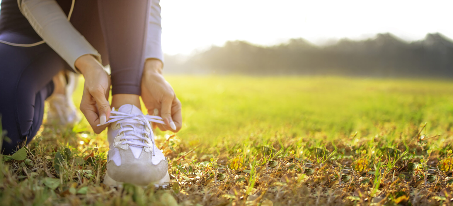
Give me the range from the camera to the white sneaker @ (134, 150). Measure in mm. 467
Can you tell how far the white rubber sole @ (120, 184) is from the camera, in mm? 426
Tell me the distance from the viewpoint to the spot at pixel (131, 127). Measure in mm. 519
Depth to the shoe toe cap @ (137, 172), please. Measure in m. 0.427
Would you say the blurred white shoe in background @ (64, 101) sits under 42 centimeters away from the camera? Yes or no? no
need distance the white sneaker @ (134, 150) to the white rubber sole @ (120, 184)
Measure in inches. 2.4
